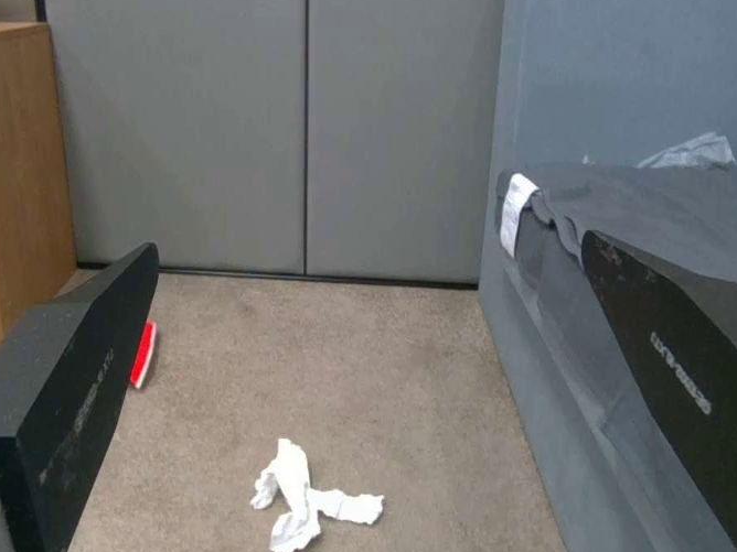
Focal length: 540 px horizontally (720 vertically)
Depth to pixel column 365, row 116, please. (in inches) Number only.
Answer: 44.2
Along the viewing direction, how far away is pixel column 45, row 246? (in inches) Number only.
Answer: 42.3
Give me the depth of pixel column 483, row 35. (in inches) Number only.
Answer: 42.3
